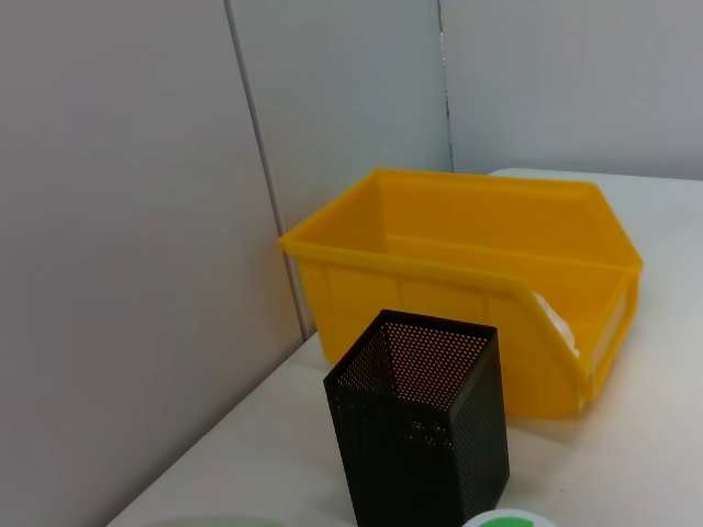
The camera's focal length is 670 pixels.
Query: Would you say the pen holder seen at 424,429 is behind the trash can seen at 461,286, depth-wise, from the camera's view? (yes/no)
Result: no
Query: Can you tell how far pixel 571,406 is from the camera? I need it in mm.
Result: 418 millimeters
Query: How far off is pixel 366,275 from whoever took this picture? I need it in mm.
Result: 456 millimeters
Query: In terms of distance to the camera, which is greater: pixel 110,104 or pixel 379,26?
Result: pixel 379,26
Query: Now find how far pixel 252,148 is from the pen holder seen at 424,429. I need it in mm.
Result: 264 millimeters
